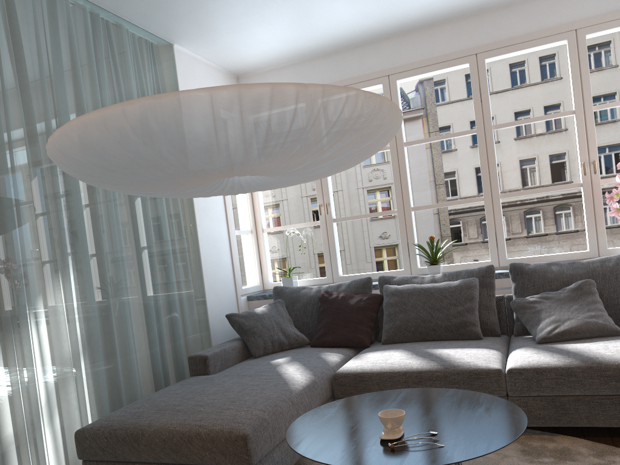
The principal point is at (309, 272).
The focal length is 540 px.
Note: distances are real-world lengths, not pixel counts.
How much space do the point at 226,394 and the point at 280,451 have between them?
46 cm

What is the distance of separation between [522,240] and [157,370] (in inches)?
2214

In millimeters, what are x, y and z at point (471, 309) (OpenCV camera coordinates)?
(1044, 239, 3465)

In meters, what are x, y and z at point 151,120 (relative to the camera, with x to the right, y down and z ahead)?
(-0.49, -0.47, 1.65)

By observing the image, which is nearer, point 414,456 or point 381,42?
point 414,456

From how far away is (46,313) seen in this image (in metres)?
2.73

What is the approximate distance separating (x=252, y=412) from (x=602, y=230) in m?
2.94

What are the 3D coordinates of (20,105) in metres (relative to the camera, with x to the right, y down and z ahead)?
(-1.47, -0.85, 2.72)

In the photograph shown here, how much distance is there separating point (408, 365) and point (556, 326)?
34.8 inches

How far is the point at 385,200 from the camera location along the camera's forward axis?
200 ft

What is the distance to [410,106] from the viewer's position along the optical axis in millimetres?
58533

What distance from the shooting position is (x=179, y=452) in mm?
2341

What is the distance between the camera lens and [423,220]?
59125mm

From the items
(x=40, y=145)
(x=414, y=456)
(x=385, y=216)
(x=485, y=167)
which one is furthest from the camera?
(x=385, y=216)

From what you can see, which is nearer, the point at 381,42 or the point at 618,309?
the point at 618,309

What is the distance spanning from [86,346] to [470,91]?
59.5 metres

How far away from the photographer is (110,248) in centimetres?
320

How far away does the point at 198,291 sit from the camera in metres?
3.99

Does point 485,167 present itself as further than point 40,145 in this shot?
Yes

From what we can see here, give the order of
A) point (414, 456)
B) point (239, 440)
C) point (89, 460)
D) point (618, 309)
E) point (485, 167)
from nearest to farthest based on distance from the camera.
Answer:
1. point (414, 456)
2. point (239, 440)
3. point (89, 460)
4. point (618, 309)
5. point (485, 167)

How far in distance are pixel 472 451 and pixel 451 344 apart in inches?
71.1

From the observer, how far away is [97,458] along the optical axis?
99.6 inches

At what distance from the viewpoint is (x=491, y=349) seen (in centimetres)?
312
